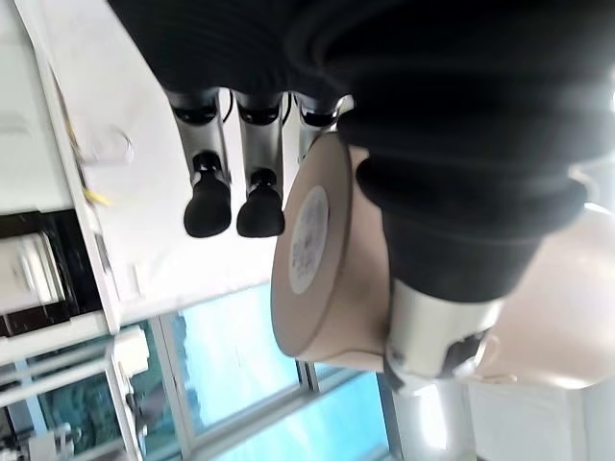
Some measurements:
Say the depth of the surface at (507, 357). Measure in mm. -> I'd estimate 112 mm.
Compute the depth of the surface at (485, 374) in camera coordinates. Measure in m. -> Close to 0.115 m.
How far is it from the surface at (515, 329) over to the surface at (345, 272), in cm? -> Approximately 7.3 cm.
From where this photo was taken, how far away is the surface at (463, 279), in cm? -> The surface at (463, 279) sits about 6.6 cm away.
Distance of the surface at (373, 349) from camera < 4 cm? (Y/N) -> N.
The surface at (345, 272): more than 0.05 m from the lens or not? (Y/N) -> Y.
